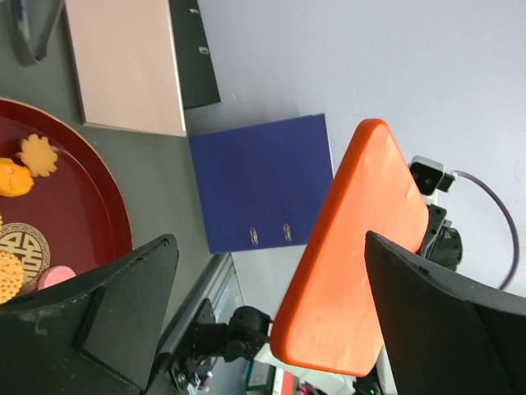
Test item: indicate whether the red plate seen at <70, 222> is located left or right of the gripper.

Left.

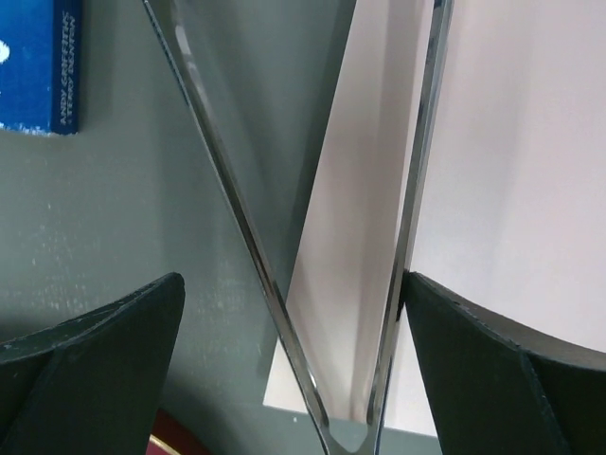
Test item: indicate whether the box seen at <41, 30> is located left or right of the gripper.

Left.

